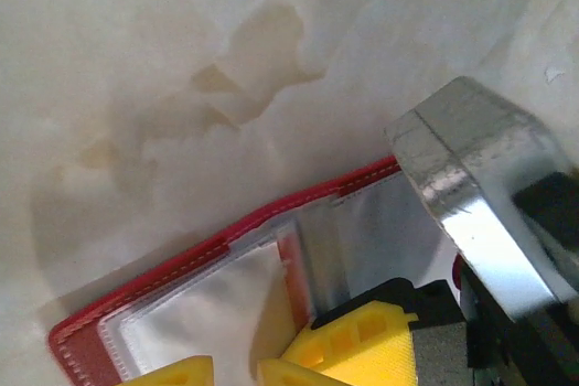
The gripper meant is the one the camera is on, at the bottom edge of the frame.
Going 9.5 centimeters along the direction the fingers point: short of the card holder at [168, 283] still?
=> no
